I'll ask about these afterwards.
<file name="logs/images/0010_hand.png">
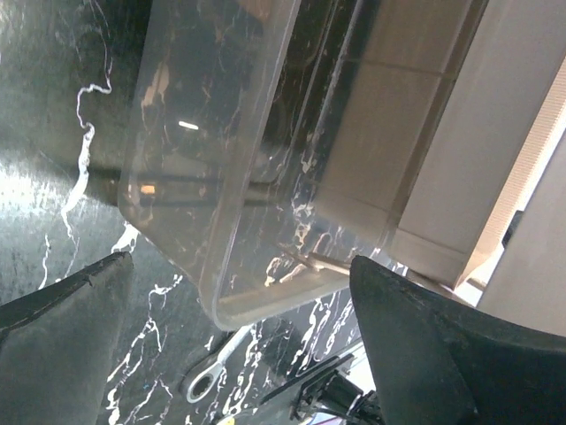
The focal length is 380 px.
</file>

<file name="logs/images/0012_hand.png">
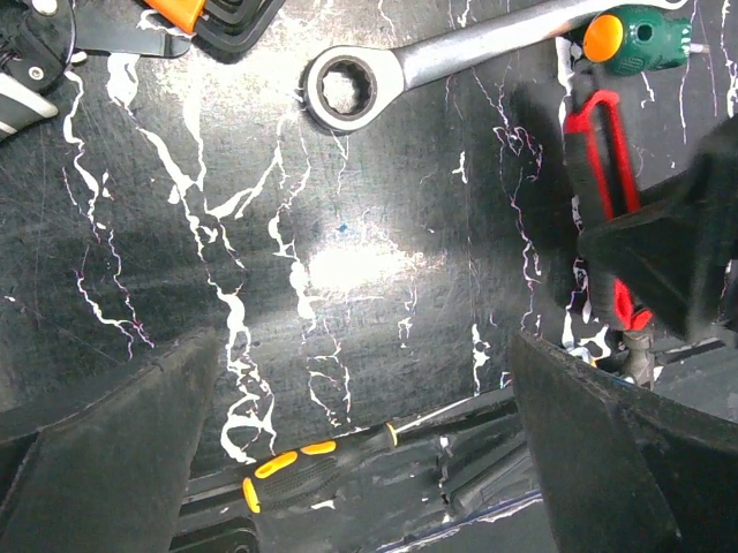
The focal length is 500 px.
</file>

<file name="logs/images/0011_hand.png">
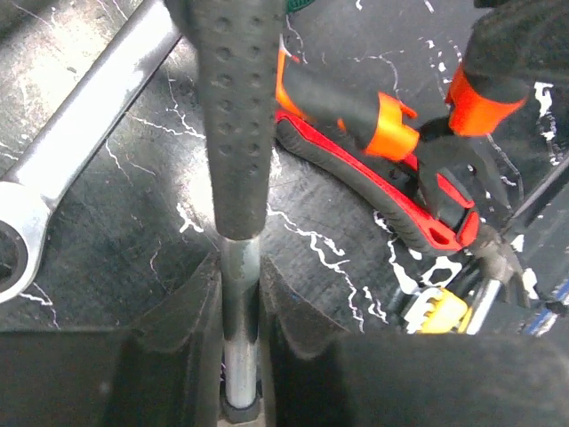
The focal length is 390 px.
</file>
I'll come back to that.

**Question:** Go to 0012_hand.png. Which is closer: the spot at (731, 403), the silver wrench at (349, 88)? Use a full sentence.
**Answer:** Of the silver wrench at (349, 88) and the spot at (731, 403), the one nearer the lens is the silver wrench at (349, 88).

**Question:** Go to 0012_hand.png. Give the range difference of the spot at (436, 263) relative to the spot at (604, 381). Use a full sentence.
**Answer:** Along the optical axis, the spot at (436, 263) is offset behind the spot at (604, 381) by 16.6 centimeters.

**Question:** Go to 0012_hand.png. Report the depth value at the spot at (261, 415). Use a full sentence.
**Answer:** Along the camera's viewing axis, the spot at (261, 415) is 24.8 centimeters out.

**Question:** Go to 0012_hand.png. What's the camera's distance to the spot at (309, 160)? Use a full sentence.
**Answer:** The z-distance from the camera to the spot at (309, 160) is 23.1 centimeters.

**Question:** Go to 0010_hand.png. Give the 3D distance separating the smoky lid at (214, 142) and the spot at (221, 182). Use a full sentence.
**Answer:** The spot at (221, 182) lies at a distance from the smoky lid at (214, 142) of about 1.8 centimeters.

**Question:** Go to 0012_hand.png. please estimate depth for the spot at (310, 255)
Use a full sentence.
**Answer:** Looking through the camera, the spot at (310, 255) is about 24.0 centimeters away.

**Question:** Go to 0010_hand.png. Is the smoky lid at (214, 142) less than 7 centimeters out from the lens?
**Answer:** No

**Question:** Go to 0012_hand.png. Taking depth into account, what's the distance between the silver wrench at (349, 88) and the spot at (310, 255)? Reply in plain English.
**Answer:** Straight-line distance, the silver wrench at (349, 88) to the spot at (310, 255): 8.0 centimeters.

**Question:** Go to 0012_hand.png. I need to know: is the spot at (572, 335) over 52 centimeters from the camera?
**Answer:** No

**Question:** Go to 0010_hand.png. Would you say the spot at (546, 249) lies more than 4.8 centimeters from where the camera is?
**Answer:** Yes

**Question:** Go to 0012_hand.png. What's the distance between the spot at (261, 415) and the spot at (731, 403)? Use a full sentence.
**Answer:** The real-world distance between the spot at (261, 415) and the spot at (731, 403) is approximately 36.5 centimeters.

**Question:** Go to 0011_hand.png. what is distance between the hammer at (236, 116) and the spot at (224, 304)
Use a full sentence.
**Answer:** The real-world distance between the hammer at (236, 116) and the spot at (224, 304) is approximately 6.3 centimeters.

